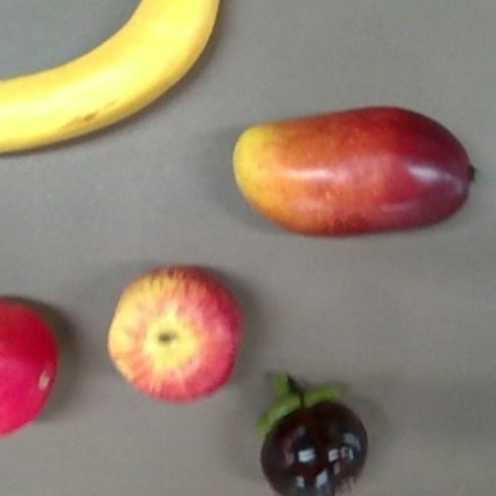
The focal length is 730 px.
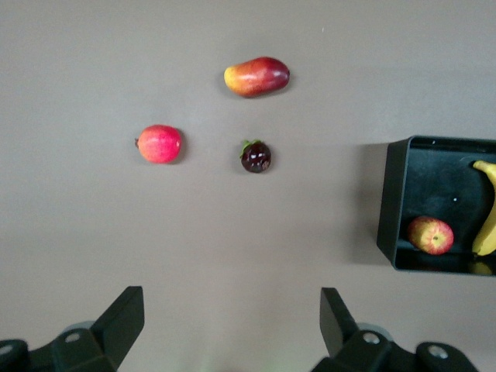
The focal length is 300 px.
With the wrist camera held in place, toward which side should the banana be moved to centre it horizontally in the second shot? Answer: left
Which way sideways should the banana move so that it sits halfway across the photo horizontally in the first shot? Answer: right
